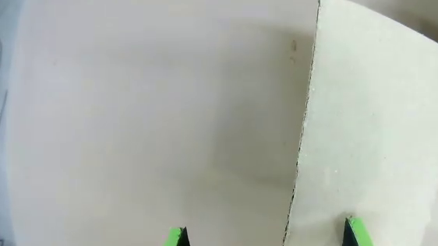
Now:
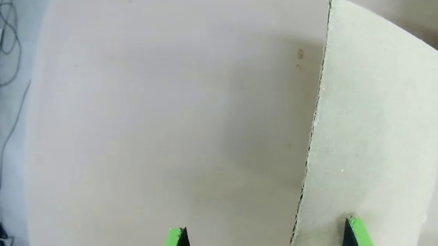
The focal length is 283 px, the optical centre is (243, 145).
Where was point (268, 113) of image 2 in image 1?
[262, 109]
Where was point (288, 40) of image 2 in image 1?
[282, 31]
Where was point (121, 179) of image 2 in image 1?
[108, 184]
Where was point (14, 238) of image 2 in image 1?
[3, 241]
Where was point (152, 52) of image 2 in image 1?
[135, 47]
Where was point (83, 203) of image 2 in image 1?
[70, 210]
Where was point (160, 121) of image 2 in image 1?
[146, 122]
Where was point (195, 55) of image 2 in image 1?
[182, 49]
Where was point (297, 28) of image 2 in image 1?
[291, 19]
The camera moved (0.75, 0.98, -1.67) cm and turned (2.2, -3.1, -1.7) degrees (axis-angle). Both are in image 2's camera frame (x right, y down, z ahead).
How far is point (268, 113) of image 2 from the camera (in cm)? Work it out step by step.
In image 1: (262, 109)
Lens distortion: small
Without the rotation = (262, 109) rotated by (-2.2, 3.1, 1.7) degrees = (278, 121)
Parallax in x = 278 - 268 = 10 px
Pixels from centre = 278 - 243 = 35 px
Depth = (focal length * move right - pixels from centre * move ahead) / parallax = (283 * 0.75 - 35 * (-1.67)) / 10 = (212.25 - (-58.45)) / 10 = 270.7 / 10 = 27.1 cm
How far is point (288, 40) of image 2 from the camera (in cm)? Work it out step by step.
In image 1: (282, 31)
Lens distortion: too large to triangulate
Estimated depth ~ 26.7 cm
